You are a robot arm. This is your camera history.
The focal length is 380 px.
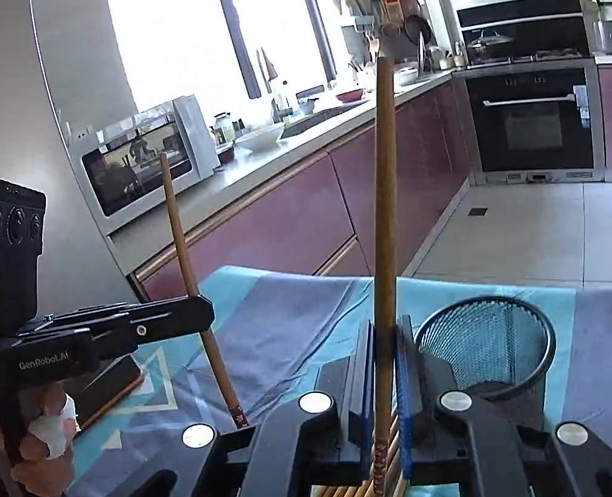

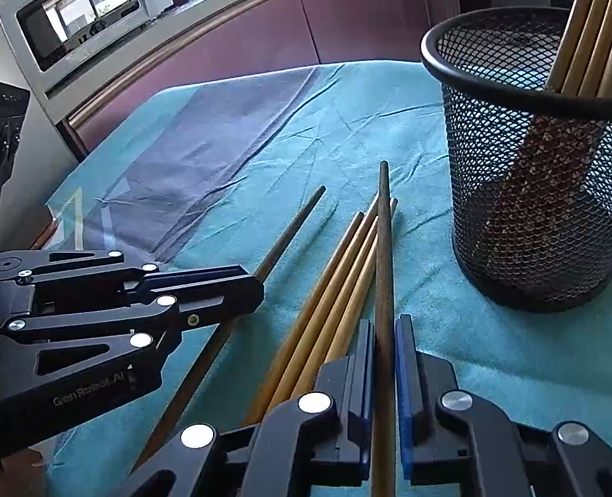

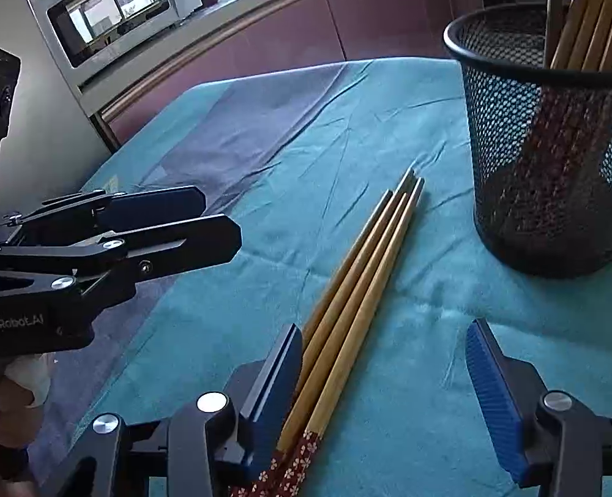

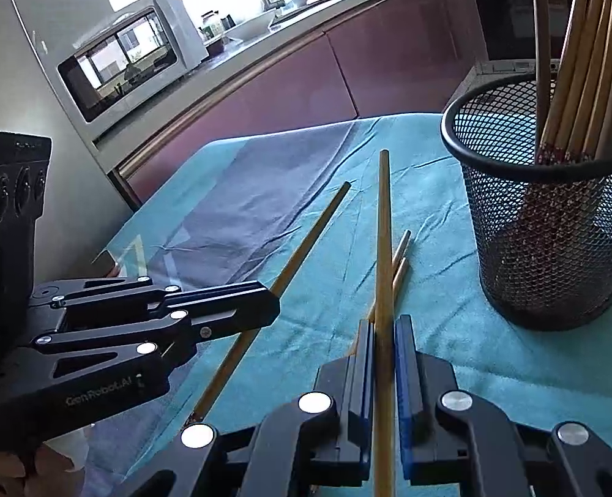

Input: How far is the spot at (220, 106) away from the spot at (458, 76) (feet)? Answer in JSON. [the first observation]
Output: {"answer_ft": 4.7}
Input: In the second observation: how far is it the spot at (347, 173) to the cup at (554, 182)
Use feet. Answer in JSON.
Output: {"answer_ft": 0.5}
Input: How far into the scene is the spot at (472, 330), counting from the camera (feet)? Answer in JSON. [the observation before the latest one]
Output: {"answer_ft": 0.3}
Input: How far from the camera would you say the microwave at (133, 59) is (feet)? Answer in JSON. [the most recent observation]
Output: {"answer_ft": 2.5}
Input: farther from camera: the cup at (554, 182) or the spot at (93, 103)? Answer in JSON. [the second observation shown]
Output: {"answer": "spot at (93, 103)"}
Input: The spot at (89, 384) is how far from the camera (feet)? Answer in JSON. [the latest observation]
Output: {"answer_ft": 0.3}
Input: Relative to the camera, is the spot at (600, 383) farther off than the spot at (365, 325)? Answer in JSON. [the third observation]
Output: {"answer": false}
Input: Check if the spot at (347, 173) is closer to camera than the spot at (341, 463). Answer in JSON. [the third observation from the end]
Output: {"answer": false}
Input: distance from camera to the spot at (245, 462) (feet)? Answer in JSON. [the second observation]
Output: {"answer_ft": 0.2}
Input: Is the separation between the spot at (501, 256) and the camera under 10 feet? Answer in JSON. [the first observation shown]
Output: {"answer": true}
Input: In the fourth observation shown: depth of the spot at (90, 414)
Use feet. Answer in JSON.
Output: {"answer_ft": 0.3}
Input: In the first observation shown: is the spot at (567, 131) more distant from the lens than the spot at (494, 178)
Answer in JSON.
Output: {"answer": false}
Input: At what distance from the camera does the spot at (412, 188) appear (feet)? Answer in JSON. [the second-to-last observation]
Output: {"answer_ft": 0.7}
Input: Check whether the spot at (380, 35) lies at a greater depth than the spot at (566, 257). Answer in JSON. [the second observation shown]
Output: {"answer": true}
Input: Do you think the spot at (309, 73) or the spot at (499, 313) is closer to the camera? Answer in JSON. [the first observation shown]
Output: {"answer": "spot at (499, 313)"}
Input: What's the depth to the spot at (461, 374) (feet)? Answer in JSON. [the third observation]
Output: {"answer_ft": 0.4}
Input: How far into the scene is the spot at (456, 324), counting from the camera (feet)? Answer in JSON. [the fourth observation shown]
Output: {"answer_ft": 0.6}
